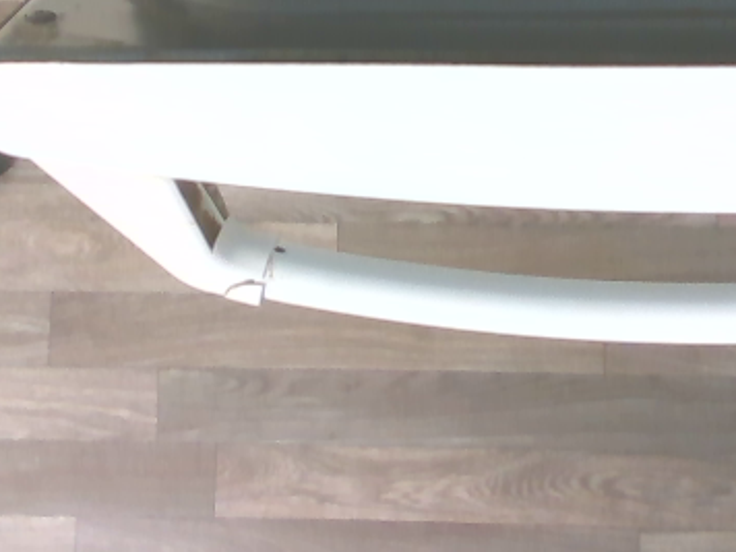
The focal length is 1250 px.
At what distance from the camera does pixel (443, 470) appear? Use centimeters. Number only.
116.2

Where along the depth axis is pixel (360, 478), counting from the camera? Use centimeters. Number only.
116.4

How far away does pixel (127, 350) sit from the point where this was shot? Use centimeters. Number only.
117.5

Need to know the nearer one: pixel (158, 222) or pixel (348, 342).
pixel (158, 222)

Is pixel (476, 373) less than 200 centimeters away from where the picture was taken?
yes

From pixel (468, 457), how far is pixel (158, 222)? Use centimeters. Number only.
77.4

